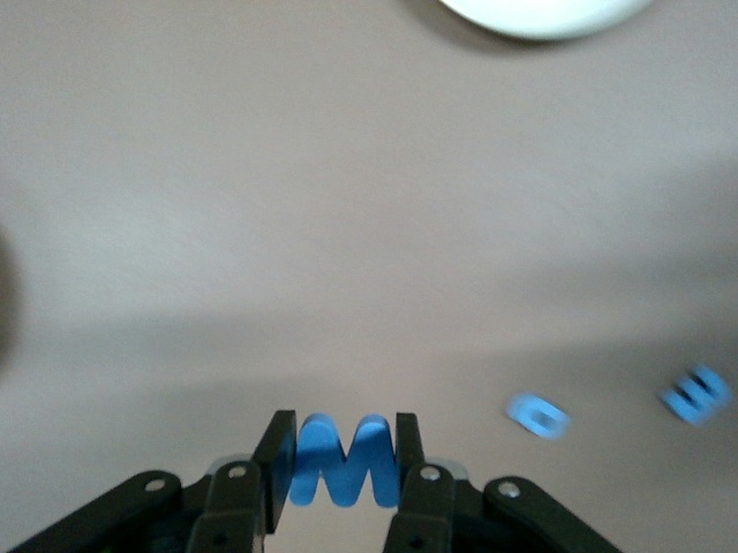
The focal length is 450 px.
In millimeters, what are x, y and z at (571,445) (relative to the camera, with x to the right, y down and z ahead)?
(145, 120, 325)

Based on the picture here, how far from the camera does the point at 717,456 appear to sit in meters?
0.32

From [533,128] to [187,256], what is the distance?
264 mm

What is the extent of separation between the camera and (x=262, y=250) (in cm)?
32.5

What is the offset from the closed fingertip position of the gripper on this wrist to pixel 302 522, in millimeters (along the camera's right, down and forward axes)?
(-43, 121, 173)

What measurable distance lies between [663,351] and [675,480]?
96mm

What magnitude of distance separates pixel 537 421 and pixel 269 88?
30.7 cm

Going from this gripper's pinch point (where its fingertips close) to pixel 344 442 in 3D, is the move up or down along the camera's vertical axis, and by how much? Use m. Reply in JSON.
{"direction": "down", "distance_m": 0.058}

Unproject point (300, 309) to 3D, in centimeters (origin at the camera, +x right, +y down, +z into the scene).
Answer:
(-5.3, 2.0, 32.7)

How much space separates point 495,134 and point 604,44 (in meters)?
0.10

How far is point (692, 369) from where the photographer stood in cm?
31.7

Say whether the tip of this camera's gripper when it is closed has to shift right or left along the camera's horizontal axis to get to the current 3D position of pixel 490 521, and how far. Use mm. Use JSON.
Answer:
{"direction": "right", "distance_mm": 38}

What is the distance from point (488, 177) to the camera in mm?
314

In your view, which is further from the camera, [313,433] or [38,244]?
[38,244]

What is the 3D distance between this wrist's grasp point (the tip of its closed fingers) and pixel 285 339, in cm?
17.4

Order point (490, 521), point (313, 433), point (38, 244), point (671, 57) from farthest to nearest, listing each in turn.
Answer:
point (38, 244) > point (671, 57) > point (313, 433) > point (490, 521)

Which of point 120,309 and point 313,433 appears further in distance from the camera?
point 120,309

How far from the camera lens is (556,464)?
32.6cm

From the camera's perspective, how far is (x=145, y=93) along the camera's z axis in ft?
1.06

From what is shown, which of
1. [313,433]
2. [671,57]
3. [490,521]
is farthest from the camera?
[671,57]

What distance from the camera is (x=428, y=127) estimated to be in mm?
314

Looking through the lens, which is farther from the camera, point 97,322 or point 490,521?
point 97,322

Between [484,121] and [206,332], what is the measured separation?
0.25 m

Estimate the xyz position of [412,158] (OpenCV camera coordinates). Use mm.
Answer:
(28, -87, 316)

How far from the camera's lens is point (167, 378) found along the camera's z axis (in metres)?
0.33

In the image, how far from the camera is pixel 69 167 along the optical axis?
32.8cm
